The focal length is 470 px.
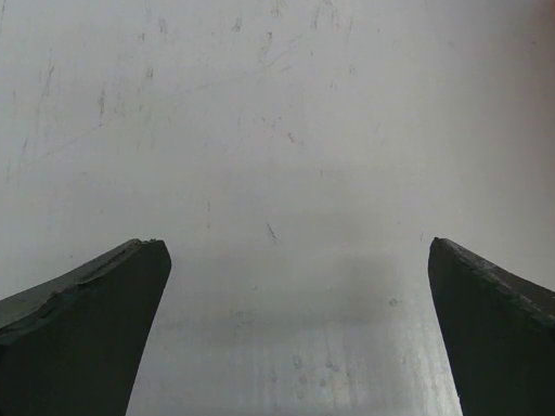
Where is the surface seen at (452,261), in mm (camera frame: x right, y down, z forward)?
(48, 15, 127)

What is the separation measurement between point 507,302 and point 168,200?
0.475 ft

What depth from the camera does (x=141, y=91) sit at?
0.715 ft

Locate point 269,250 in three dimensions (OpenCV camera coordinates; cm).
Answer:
(-0.3, 1.8, 19.5)

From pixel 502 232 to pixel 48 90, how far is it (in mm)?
213

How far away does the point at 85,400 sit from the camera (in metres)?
0.102

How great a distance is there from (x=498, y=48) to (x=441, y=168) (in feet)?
0.232

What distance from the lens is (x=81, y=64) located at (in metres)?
0.223

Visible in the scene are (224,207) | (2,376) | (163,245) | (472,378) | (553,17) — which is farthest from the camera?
(553,17)

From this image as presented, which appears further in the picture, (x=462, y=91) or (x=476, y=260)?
(x=462, y=91)

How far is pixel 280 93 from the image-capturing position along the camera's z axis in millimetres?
216

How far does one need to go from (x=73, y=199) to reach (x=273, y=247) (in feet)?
0.290

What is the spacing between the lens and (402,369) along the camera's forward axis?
180 millimetres

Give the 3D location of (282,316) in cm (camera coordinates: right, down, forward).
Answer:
(0.2, 4.3, 18.8)

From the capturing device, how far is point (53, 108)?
0.711ft

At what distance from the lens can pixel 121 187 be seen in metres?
0.205

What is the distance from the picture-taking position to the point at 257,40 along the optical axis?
224 millimetres

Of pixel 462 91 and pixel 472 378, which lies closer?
pixel 472 378

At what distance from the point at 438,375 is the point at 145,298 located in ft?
0.374

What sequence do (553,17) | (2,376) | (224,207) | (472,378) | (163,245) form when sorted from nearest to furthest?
(2,376) < (472,378) < (163,245) < (224,207) < (553,17)

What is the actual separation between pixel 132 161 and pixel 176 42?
0.063m

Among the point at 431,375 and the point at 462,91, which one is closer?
the point at 431,375

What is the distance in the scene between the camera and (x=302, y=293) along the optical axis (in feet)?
0.623
